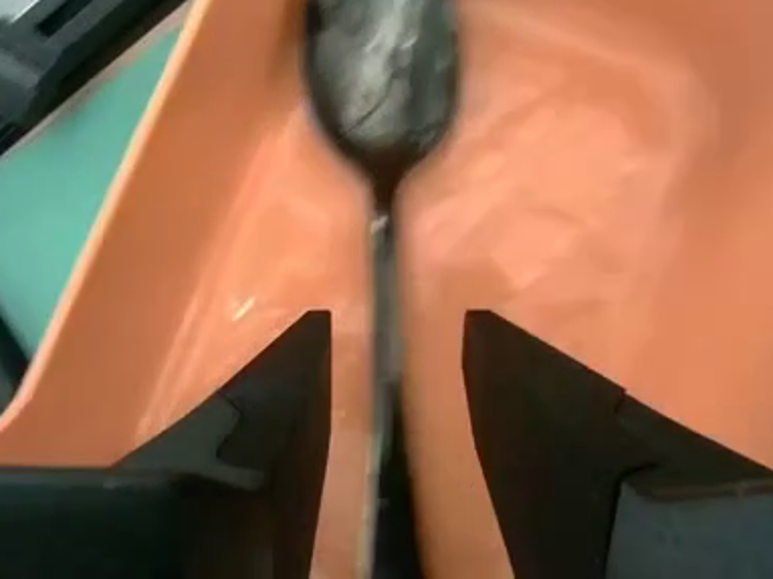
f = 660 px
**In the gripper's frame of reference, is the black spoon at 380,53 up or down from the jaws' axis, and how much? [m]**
0.039 meters up.

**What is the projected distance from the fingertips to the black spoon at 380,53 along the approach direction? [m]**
Approx. 0.077 meters.

